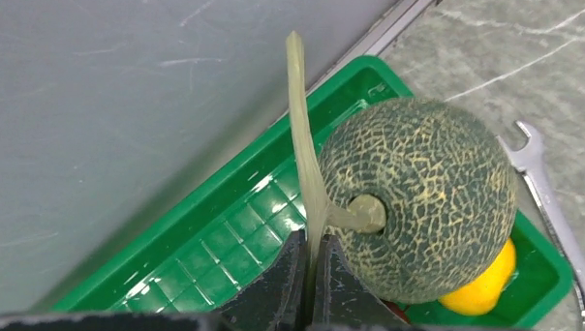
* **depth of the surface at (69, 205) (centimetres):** 27
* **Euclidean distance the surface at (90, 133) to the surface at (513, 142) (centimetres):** 34
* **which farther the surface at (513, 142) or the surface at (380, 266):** surface at (513, 142)
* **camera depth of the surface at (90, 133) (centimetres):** 23
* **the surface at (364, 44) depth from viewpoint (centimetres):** 41
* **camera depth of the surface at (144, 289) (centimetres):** 37
